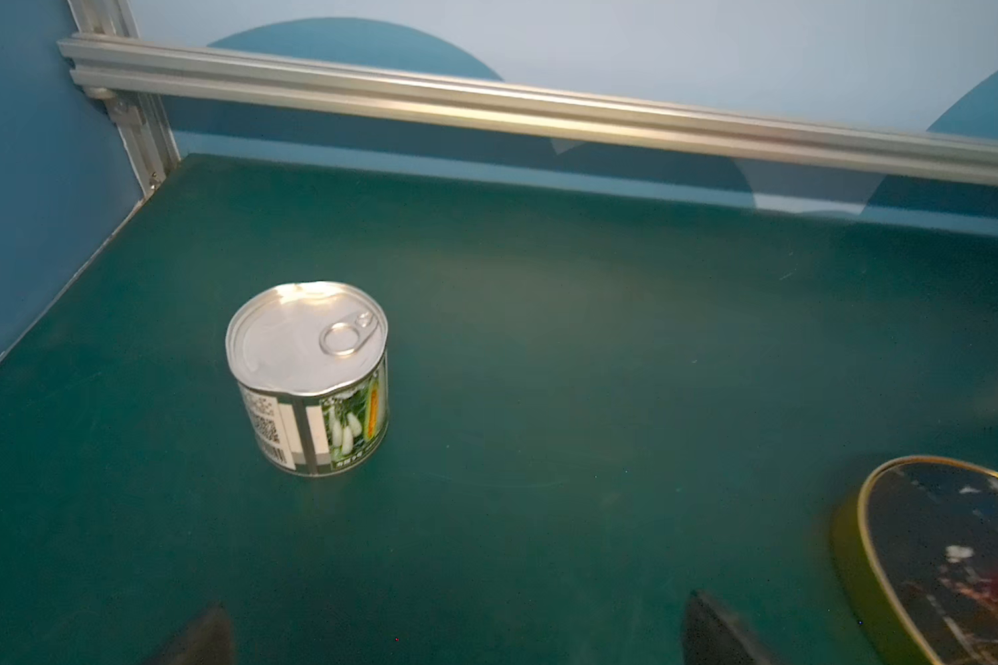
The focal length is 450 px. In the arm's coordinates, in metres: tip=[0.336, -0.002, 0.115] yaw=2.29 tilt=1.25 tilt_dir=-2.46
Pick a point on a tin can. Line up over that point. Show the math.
Tin can: pixel (307, 375)
Going straight down, the gripper lands: below the picture
Gap right in the picture ≈ -0.057 m
Gap up in the picture ≈ 0.105 m
Picture right, in the arm's axes = (cos(yaw), sin(yaw)) = (cos(2.29), sin(2.29)) = (-0.659, 0.752)
Picture up, in the arm's axes = (-sin(yaw), cos(yaw)) = (-0.752, -0.659)
Move = gap right × picture right + gap up × picture up = -0.057 × (-0.659, 0.752) + 0.105 × (-0.752, -0.659) = (-0.041, -0.112) m
Goal = tip + move = (0.336, -0.002) + (-0.041, -0.112) = (0.295, -0.114) m
Length of the move = √((-0.041)² + (-0.112)²) = 0.119 m
Already lined up (within 0.02 m)? 0.119 ≥ 0.02, so no
